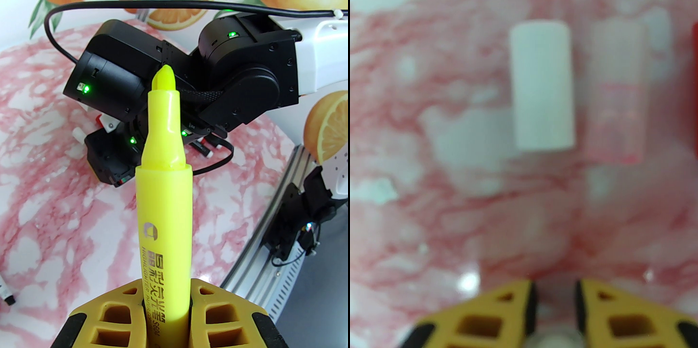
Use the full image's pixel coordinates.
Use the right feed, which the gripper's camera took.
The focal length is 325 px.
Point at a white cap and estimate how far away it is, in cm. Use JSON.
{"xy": [542, 86], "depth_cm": 7.6}
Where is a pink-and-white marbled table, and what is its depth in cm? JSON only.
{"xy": [412, 194], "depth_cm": 9.2}
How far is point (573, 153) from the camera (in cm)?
9.0
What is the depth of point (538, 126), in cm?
7.7
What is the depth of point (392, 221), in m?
0.093
